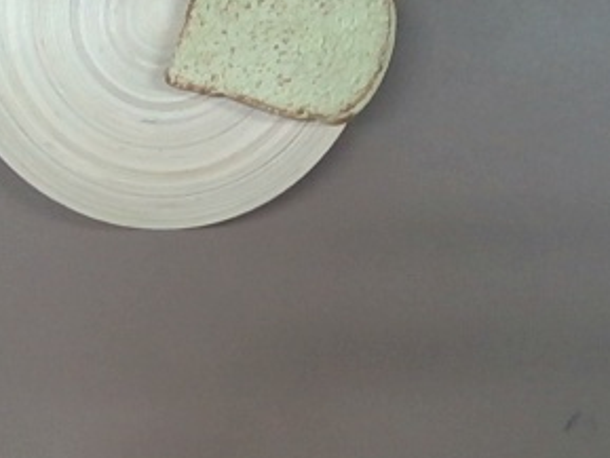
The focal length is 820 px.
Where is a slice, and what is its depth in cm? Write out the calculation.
Location: (292, 28)
Edges: (190, 0), (389, 59)
Size in pixels = √((389 - 190)² + (59 - 0)²) = 208 px
Physical size ≈ 14.2 cm
Depth = focal length × physical size / size in pixels = 820 × 14.2 / 208 = 56.0 cm
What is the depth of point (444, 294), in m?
0.643
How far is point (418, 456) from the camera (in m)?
0.674
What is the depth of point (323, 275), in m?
0.640
